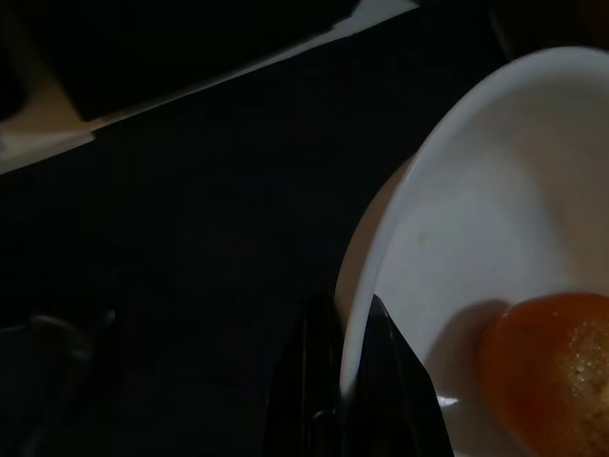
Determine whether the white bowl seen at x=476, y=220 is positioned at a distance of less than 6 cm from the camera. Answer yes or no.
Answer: no
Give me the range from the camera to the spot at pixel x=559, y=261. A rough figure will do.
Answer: around 15 cm
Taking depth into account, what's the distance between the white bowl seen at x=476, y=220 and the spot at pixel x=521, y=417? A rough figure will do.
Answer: around 6 cm
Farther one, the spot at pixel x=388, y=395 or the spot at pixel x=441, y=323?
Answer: the spot at pixel x=441, y=323
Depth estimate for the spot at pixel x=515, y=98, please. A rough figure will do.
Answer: around 9 cm
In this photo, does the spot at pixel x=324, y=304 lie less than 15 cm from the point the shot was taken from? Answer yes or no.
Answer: yes
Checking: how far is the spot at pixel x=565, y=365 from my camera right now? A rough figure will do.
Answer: around 12 cm
